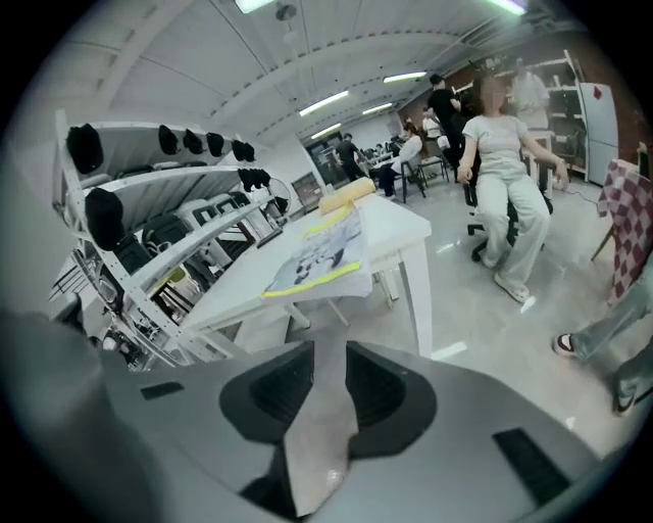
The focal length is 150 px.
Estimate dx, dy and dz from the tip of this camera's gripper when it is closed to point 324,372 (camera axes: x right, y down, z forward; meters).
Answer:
(-0.023, 0.619, 0.736)

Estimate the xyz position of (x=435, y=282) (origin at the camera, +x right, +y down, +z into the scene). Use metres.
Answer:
(0.743, 0.127, 0.958)

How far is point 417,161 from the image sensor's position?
6.181ft

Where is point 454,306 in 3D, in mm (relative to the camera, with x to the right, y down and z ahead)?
(747, 255, 755)

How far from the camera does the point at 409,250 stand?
0.270 meters

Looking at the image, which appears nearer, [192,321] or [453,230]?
[192,321]

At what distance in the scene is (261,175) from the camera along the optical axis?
1583 millimetres

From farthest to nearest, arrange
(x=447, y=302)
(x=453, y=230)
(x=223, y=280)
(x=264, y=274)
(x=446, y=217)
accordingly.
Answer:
1. (x=446, y=217)
2. (x=453, y=230)
3. (x=447, y=302)
4. (x=223, y=280)
5. (x=264, y=274)

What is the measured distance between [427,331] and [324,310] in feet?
3.202

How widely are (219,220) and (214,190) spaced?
920 millimetres

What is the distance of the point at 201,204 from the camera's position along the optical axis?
3.051ft

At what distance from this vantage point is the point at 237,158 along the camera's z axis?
1.373 metres

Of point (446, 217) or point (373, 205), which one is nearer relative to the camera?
point (373, 205)

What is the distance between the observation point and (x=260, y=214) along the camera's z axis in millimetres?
2245

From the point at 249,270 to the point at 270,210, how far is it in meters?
2.596

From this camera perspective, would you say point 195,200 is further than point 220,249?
No

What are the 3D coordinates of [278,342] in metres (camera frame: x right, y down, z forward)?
(-0.373, 0.565, 1.009)

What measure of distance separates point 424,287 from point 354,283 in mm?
223

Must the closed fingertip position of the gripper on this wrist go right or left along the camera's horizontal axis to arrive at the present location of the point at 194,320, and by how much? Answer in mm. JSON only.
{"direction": "left", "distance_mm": 453}

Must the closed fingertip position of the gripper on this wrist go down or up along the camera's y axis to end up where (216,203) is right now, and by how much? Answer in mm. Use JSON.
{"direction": "up", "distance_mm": 571}

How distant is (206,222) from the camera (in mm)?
943

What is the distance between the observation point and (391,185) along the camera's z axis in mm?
2338

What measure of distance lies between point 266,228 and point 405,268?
2392 millimetres

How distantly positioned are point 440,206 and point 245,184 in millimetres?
2344

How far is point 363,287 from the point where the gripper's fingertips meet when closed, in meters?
0.109

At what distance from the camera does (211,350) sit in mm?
529

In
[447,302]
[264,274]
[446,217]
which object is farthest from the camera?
[446,217]
